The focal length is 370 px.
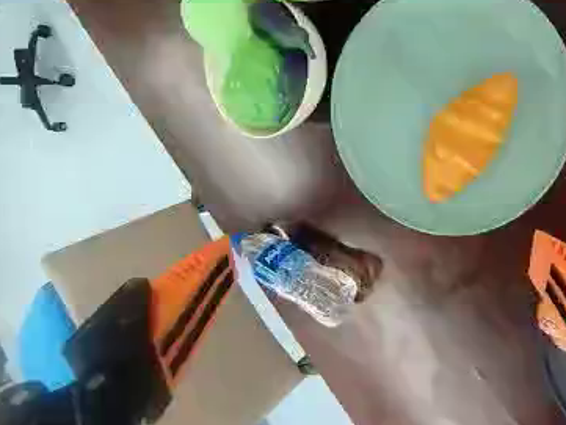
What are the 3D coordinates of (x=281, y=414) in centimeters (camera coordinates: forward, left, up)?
(197.8, -1.7, -95.8)

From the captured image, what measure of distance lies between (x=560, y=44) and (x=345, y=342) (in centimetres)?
44.0

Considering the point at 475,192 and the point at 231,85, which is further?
the point at 231,85

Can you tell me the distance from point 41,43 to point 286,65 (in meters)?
2.79

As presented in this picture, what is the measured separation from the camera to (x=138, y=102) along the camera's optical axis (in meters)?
0.70

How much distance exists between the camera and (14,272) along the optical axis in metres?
4.04

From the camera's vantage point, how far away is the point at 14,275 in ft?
13.34

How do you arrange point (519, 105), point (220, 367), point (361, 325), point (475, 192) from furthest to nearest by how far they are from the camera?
point (220, 367) → point (361, 325) → point (475, 192) → point (519, 105)

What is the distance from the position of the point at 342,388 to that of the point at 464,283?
0.851 ft

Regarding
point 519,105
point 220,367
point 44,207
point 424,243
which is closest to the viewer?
point 519,105

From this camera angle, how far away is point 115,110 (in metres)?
2.23

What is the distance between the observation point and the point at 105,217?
258.8cm

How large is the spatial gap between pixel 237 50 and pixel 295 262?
0.26 meters

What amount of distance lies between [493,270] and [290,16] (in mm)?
336

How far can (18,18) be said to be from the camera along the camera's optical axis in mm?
2739

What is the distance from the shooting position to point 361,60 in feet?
1.28

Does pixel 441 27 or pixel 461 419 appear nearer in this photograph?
pixel 441 27

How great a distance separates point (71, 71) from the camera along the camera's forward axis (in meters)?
2.44

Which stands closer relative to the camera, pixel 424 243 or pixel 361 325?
pixel 424 243

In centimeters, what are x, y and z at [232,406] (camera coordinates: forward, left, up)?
(80.8, 8.3, -36.5)

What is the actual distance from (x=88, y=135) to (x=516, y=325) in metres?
2.57

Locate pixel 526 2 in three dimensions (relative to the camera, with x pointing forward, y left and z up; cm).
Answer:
(26.9, -20.4, 18.0)

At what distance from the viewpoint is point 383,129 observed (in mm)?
400
